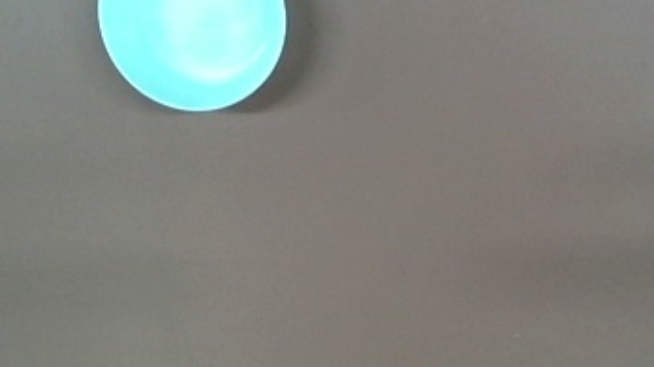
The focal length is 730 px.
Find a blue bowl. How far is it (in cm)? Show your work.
Pixel: (190, 2)
Opposite edges: (98, 15), (284, 15)
Apparent size = 284 − 98 = 186 px
Physical size ≈ 11.7 cm
Distance = focal length × physical size / apparent size = 730 × 11.7 / 186 = 45.9 cm
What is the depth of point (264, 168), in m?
0.519
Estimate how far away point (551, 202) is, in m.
0.522
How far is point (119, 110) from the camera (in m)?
0.509
